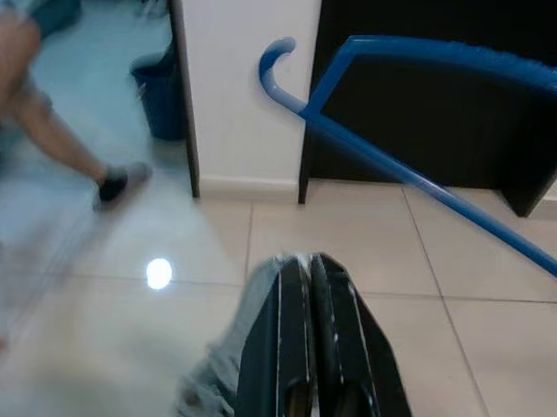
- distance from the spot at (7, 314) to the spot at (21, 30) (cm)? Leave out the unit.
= 65.8
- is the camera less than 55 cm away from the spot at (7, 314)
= No.
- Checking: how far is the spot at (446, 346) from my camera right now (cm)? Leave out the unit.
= 93.5
